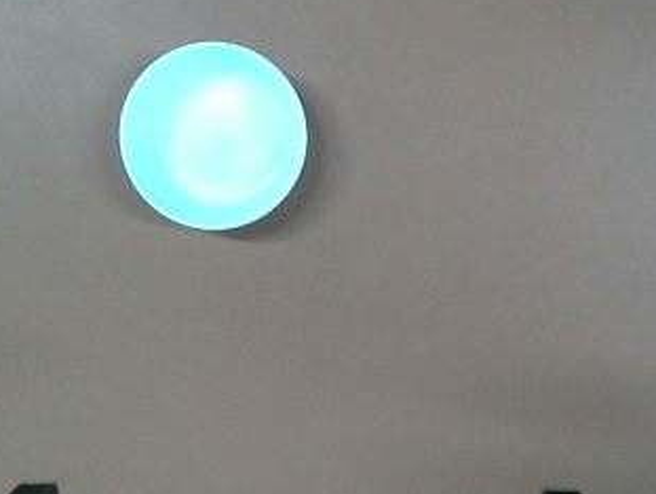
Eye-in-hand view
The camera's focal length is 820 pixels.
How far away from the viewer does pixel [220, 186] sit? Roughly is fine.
565 mm from the camera.
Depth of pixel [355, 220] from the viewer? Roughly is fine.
Its depth is about 571 mm.
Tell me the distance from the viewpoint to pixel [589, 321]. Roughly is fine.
574 mm.
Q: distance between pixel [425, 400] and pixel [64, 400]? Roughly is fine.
It's about 255 mm.
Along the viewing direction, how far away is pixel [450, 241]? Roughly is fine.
Approximately 571 mm.
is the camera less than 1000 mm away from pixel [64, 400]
yes
